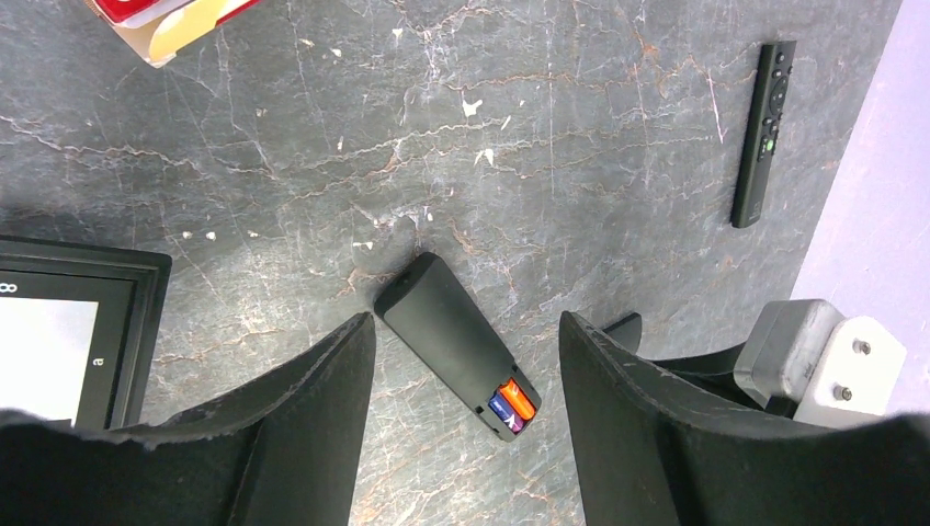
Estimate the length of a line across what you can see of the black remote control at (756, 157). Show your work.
Real size ~ 14.9 cm
Opposite edges: (743, 227), (780, 41)
Apparent size = sqrt((780 - 743)**2 + (227 - 41)**2) = 190 px
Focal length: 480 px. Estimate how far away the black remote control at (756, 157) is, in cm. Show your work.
Depth = focal length * real size / apparent size = 480 * 14.9 / 190 = 37.6 cm
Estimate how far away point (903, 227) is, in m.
0.572
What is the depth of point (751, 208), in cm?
41.6
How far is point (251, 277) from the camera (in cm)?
17.3
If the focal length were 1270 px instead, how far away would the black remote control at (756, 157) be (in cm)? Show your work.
Depth = focal length * real size / apparent size = 1270 * 14.9 / 190 = 99.6 cm
